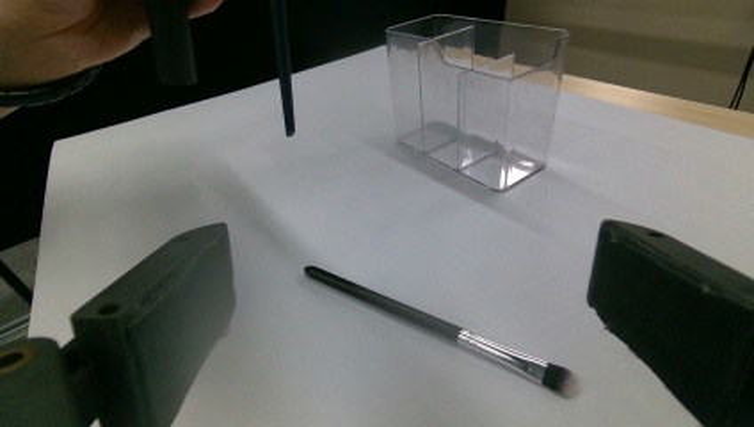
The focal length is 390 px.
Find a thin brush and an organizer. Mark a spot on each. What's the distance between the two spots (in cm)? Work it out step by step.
Thin brush: pixel (436, 326), depth ~ 19.3 cm
Organizer: pixel (477, 98), depth ~ 25.8 cm
Offset in the image plane ~ 13.8 cm
Depth offset = 25.8 - 19.3 = 6.5 cm
Straight-line distance = sqrt(offset in the image plane**2 + depth offset**2) = sqrt(13.8**2 + 6.5**2) = 15.3 cm
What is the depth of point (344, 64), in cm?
57.9
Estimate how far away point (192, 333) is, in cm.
6.6
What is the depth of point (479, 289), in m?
0.215
